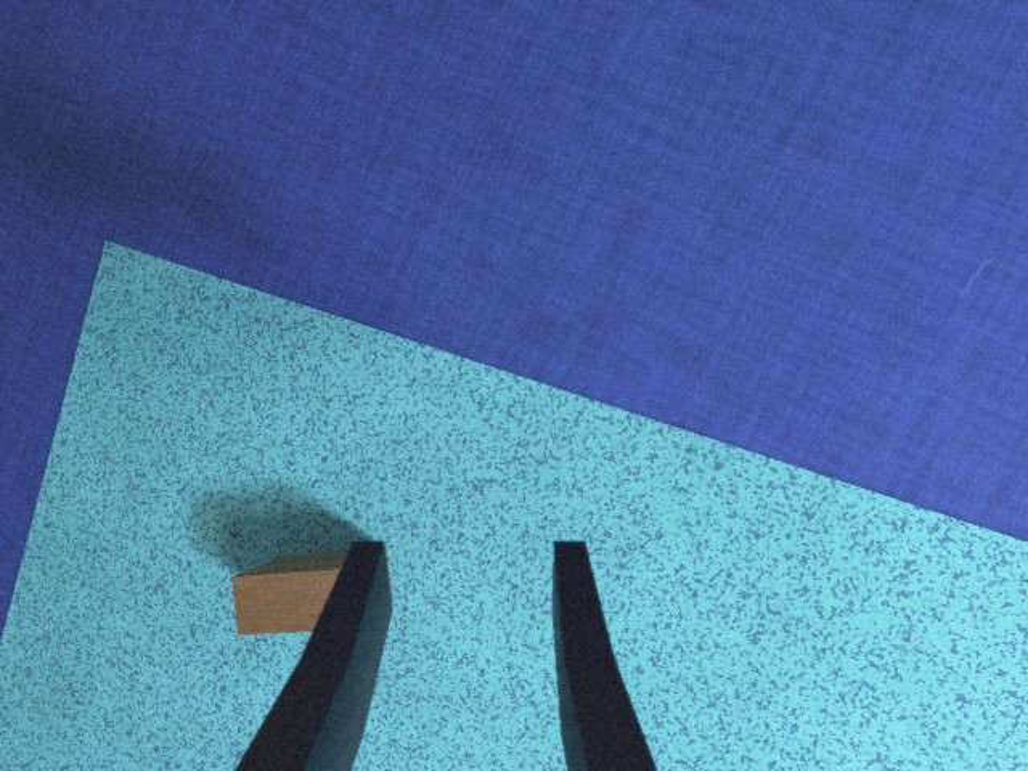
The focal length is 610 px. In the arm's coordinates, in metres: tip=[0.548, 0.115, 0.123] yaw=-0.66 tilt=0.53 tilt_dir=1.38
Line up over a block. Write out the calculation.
Block: at (286, 593)
Spot straight below the gripper: (567, 490)
Error right in the picture ≈ -0.108 m
Error up in the picture ≈ -0.041 m
Picture right, in the arm's axes = (cos(yaw), sin(yaw)) = (cos(-0.66), sin(-0.66)) = (0.790, -0.613)
Picture up, in the arm's axes = (-sin(yaw), cos(yaw)) = (0.613, 0.790)
Move = error right * picture right + error up * picture up = -0.108 * (0.790, -0.613) + (-0.041) * (0.613, 0.790) = (-0.110, 0.034) m
Target = tip + move = (0.548, 0.115) + (-0.110, 0.034) = (0.438, 0.149) m
Length of the move = sqrt((-0.110)^2 + 0.034^2) = 0.115 m
Lined up before the move (within 0.02 m)? 0.115 >= 0.02, so no
